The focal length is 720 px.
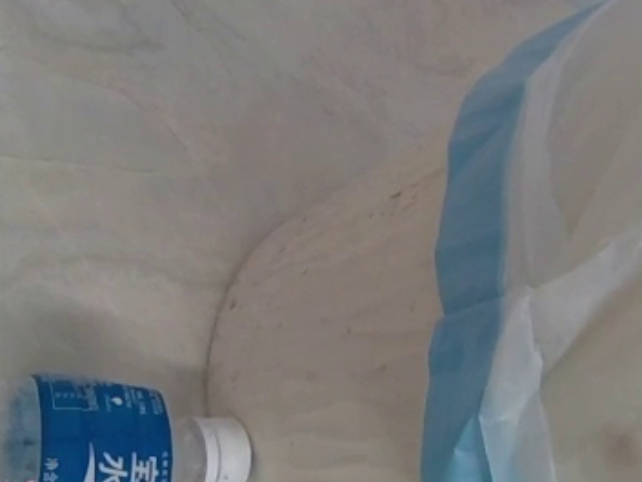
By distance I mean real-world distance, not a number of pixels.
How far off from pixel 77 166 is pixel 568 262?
0.781 ft

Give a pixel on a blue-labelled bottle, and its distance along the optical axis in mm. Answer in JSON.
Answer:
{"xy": [93, 470], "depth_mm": 229}

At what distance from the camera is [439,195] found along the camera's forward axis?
21.6 centimetres

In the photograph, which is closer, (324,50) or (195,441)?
(195,441)

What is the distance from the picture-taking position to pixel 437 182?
0.22m

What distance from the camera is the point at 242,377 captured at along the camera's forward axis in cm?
29.9

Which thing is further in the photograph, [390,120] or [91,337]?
[390,120]

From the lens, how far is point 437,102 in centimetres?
47.6

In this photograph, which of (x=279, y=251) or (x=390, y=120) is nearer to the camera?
(x=279, y=251)

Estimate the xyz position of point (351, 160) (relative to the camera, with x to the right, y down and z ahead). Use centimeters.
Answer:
(1.7, -4.6, 41.9)

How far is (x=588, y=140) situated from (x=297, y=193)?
0.24 m

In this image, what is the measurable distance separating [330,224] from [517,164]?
114 mm

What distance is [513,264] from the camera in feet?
0.54

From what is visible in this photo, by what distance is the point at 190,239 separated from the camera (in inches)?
13.57

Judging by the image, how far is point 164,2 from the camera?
0.37 m

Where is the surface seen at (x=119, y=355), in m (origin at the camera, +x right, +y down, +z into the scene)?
(-0.089, 0.051, 0.309)

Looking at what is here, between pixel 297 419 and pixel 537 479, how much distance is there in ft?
0.38

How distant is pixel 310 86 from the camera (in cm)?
41.5
